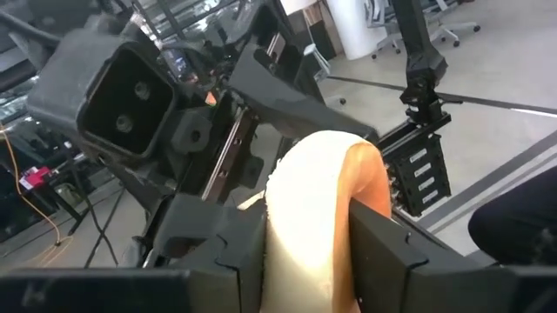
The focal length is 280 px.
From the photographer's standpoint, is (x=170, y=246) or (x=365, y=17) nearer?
(x=170, y=246)

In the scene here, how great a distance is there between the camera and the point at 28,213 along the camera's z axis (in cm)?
397.0

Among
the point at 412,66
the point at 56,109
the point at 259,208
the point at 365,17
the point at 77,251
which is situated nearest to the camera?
the point at 259,208

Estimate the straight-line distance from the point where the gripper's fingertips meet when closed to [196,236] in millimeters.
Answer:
55

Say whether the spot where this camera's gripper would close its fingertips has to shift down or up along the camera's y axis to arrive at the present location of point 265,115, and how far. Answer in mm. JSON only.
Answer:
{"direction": "up", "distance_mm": 42}

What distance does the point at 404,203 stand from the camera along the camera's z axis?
625mm

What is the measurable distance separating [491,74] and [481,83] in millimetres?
133

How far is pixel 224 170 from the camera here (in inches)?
6.74

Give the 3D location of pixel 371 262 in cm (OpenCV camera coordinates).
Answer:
(2.4, 2.8, 7.5)

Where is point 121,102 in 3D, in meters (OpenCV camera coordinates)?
(-0.078, -0.028, 0.137)

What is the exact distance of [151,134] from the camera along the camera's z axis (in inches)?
5.96

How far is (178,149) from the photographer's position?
0.506ft

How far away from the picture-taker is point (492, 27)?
272.6 centimetres

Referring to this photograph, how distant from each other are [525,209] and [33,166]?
4.970 meters

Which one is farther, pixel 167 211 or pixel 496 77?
pixel 496 77

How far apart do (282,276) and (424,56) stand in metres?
0.556

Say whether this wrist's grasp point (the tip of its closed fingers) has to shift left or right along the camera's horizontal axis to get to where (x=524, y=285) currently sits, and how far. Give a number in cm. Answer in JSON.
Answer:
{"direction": "right", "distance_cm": 2.0}

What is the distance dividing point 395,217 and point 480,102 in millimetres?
1878

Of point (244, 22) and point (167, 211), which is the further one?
point (244, 22)

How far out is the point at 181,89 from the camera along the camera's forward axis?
0.159m

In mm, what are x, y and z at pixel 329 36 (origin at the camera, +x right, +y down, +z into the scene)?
(711, -1769, 4064)

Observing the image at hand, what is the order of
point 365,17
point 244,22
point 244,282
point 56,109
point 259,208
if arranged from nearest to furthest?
point 244,282
point 259,208
point 56,109
point 244,22
point 365,17

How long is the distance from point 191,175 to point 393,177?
1.769 ft

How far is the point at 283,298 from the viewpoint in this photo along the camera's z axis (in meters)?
0.077

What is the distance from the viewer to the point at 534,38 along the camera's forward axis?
2.215m

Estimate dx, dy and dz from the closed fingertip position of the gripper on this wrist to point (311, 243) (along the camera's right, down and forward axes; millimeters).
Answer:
(-2, 4, -34)
